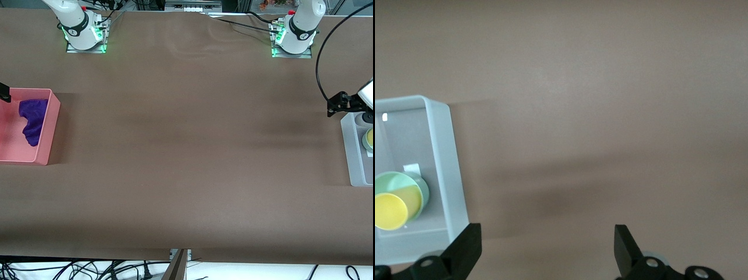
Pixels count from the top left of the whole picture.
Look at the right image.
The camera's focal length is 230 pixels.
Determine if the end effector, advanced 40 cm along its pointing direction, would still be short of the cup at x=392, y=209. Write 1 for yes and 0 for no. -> 0
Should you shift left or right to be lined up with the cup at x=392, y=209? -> left
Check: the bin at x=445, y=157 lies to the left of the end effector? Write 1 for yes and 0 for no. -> 1
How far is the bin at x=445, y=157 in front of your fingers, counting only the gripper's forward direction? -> 282 mm
